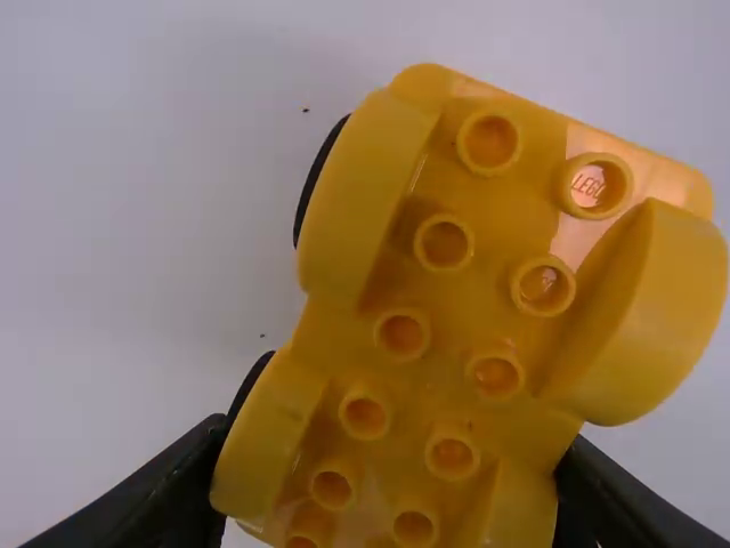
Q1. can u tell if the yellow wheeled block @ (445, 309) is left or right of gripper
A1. Right!

